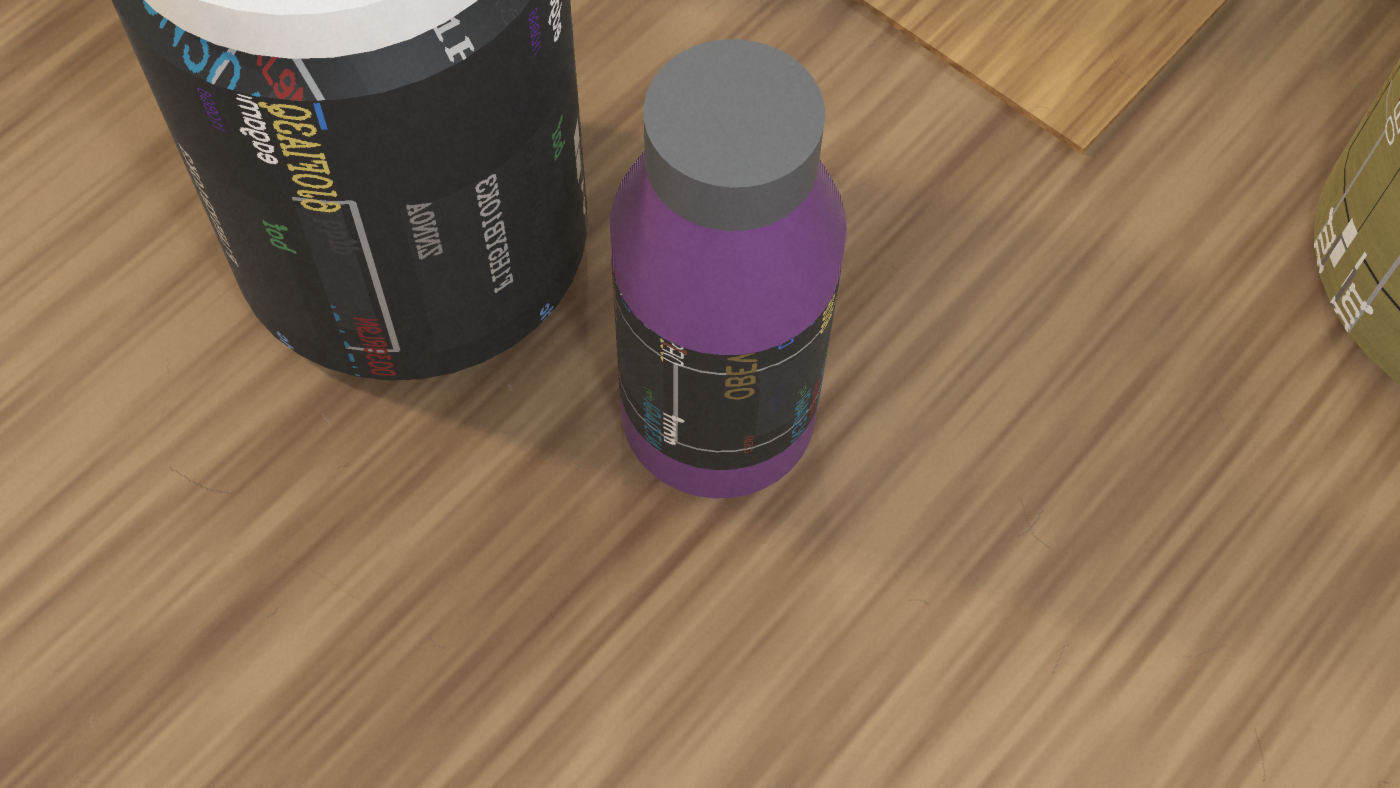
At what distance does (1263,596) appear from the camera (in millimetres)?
359

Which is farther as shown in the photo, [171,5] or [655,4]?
[655,4]

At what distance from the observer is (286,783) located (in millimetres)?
338

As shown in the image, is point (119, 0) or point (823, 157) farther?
point (823, 157)

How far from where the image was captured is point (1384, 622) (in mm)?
357

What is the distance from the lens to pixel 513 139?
31.7 centimetres

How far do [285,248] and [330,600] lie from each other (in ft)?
0.251

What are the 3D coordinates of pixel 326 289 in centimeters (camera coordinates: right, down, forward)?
(-7.5, -2.1, 34.0)

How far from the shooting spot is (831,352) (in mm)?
385

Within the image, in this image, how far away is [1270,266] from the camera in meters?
0.397

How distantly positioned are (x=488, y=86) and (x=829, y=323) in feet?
0.259

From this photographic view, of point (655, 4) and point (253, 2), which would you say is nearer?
point (253, 2)

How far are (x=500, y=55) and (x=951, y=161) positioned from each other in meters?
0.149

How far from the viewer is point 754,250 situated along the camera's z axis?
290mm

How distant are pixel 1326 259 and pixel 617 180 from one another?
0.164 meters

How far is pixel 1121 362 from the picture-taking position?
15.13 inches

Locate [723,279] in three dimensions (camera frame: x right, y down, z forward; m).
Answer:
(0.004, -0.020, 0.293)

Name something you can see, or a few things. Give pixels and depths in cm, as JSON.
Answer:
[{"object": "bottle", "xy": [725, 270], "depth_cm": 29.2}]
